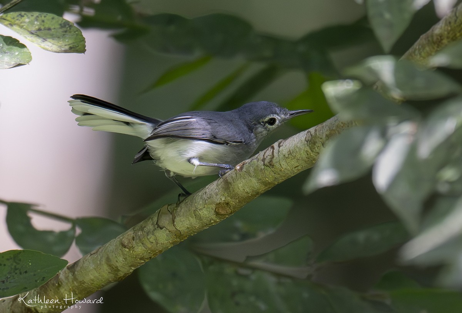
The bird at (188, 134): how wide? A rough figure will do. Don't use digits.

four centimetres

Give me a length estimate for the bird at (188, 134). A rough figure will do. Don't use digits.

ten centimetres

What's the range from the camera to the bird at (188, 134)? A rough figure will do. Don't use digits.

twenty-nine centimetres

